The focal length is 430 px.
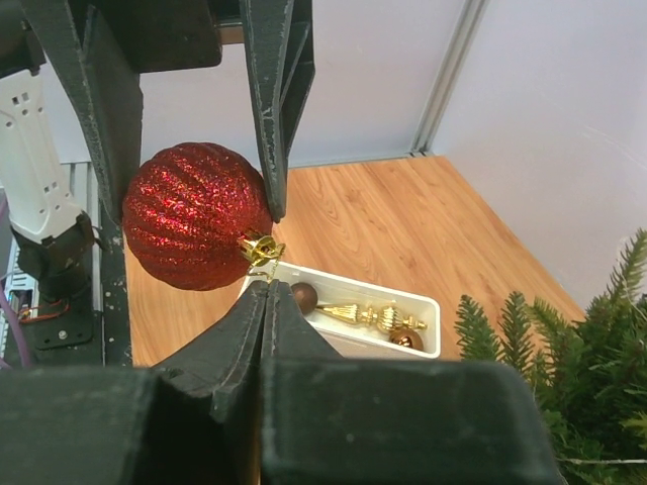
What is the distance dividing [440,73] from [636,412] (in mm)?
839

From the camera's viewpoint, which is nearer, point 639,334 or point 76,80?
point 76,80

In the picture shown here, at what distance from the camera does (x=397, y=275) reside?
0.738m

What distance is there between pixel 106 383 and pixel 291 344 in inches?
2.32

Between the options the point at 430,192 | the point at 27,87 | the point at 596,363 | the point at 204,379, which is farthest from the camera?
the point at 430,192

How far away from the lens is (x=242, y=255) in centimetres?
14.9

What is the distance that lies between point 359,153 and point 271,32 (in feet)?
2.986

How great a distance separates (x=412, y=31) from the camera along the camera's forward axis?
33.74 inches

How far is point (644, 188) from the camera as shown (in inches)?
25.39

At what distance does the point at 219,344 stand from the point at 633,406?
0.258 metres

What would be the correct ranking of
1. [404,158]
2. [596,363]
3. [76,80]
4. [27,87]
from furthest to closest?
1. [404,158]
2. [27,87]
3. [596,363]
4. [76,80]

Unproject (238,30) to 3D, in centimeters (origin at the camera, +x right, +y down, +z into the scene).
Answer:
(-3.8, -9.5, 19.0)

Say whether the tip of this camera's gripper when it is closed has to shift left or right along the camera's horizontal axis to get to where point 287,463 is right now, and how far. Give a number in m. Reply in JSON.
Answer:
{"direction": "right", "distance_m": 0.018}

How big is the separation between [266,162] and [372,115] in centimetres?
86.2

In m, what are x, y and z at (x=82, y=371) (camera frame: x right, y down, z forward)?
(-0.019, 0.010, 0.033)

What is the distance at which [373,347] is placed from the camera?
22.39 inches

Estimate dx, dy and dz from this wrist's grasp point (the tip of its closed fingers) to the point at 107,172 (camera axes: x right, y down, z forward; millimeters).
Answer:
(-59, -43, 3)

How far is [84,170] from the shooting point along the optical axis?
78.0cm

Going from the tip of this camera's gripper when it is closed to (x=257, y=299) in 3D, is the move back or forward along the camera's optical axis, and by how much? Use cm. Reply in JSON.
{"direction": "back", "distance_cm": 2.8}

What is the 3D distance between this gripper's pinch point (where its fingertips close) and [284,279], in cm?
49.7

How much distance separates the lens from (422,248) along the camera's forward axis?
794 millimetres

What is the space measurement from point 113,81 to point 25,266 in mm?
457

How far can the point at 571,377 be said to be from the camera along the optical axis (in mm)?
278

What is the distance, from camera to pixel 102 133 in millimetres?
148

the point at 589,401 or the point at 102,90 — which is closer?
the point at 102,90

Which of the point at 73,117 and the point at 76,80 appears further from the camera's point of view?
the point at 73,117

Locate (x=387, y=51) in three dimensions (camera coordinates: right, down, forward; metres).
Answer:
(0.125, -0.378, 0.867)
